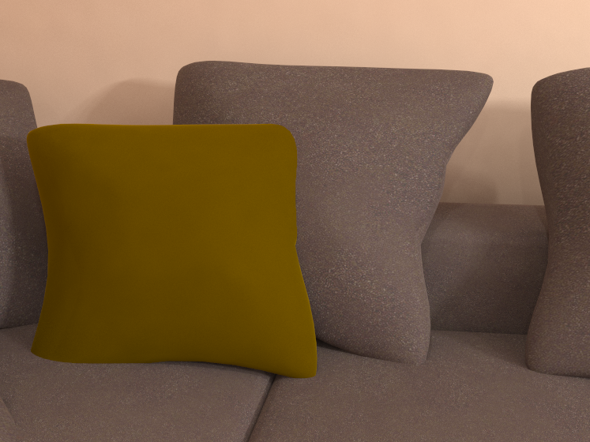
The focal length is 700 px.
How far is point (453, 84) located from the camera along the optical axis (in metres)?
1.49

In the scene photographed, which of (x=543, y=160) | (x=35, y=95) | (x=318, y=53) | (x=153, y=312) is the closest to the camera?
(x=153, y=312)

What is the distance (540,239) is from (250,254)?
2.02 ft

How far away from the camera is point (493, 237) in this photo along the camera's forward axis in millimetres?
1469

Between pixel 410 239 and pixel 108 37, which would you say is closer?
pixel 410 239

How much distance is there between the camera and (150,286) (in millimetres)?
1290

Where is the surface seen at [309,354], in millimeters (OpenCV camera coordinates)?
(27, 252, 1319)

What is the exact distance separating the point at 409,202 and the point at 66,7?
3.78 feet

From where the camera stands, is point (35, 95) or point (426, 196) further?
point (35, 95)

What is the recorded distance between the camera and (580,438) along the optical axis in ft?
3.46

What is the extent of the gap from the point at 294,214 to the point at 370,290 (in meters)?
0.21

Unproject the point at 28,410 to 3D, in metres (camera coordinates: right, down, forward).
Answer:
(-0.43, 0.31, 1.17)

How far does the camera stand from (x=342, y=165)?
140cm

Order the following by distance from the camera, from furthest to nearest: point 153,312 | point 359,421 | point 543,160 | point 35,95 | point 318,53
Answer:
point 35,95 → point 318,53 → point 543,160 → point 153,312 → point 359,421

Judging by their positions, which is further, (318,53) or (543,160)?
(318,53)

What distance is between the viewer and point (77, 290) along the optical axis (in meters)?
1.34

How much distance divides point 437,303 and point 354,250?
0.93 feet

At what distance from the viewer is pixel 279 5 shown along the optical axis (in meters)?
1.85

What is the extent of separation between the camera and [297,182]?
141 cm

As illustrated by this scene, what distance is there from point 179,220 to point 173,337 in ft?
0.71

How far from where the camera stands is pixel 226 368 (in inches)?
53.0

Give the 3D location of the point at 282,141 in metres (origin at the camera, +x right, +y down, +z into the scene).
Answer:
(-0.03, -0.16, 1.43)

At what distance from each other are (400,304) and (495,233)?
0.94 ft
